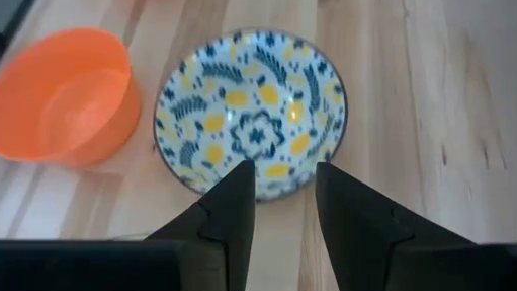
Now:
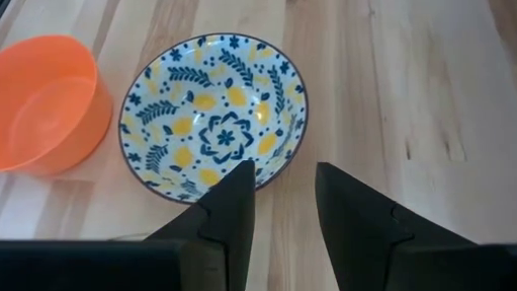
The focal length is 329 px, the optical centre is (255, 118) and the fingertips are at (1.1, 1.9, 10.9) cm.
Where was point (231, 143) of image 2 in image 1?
[262, 141]
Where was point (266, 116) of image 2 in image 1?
[299, 115]
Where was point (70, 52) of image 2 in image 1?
[101, 44]
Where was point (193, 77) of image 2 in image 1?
[226, 74]
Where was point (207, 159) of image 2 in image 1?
[238, 157]
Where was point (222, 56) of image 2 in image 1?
[256, 53]
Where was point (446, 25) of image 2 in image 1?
[485, 30]
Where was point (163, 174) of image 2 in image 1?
[196, 170]
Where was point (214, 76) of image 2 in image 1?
[247, 73]
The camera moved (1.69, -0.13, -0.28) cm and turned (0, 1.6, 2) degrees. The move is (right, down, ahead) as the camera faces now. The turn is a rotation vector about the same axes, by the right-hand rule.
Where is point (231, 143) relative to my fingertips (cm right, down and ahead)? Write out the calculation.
Same point in image 1: (262, 141)
Lens distortion: small
Corrected for the turn = (262, 141) rotated by (0, -1.6, -2) degrees = (254, 141)
Disparity in x = 254 − 231 = 23 px
Pixels from centre = 254 − 255 = -1 px
Depth = (focal length × move right − pixels from centre × move ahead) ÷ disparity = (329 × 1.69 − (-1) × (-0.28)) ÷ 23 = (556.01 − 0.28) ÷ 23 = 555.73 ÷ 23 = 24.2 cm
Right of the camera = (x − centre x) × depth ÷ focal length = (231 − 255) × 24.2 ÷ 329 = -1.8 cm
Down from the camera = (y − centre y) × depth ÷ focal length = (143 − 118) × 24.2 ÷ 329 = 1.8 cm
From the fingertips = (right, down, depth) − fingertips = (-1.8, 1.8, 24.2) − (1.1, 1.9, 10.9) = (-2.9, -0.1, 13.3) cm
If I closed now, would that point be between the fingertips? no
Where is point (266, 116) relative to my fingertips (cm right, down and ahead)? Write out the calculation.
Same point in image 1: (299, 115)
Lens distortion: small
Corrected for the turn = (299, 115) rotated by (0, -1.6, -2) degrees = (290, 114)
Disparity in x = 290 − 266 = 24 px
Pixels from centre = 290 − 255 = 35 px
Depth = (focal length × move right − pixels from centre × move ahead) ÷ disparity = (329 × 1.69 − 35 × (-0.28)) ÷ 24 = (556.01 − (-9.8)) ÷ 24 = 565.81 ÷ 24 = 23.6 cm
Right of the camera = (x − centre x) × depth ÷ focal length = (266 − 255) × 23.6 ÷ 329 = 0.8 cm
Down from the camera = (y − centre y) × depth ÷ focal length = (116 − 118) × 23.6 ÷ 329 = -0.1 cm
From the fingertips = (right, down, depth) − fingertips = (0.8, -0.1, 23.6) − (1.1, 1.9, 10.9) = (-0.3, -2.0, 12.7) cm
If I closed now, would that point be between the fingertips? no
